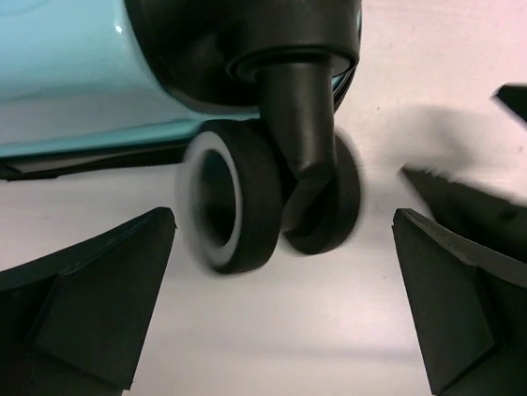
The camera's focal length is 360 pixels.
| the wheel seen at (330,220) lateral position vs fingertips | Right by 2.1 centimetres |
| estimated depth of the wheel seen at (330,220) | 14.5 centimetres |
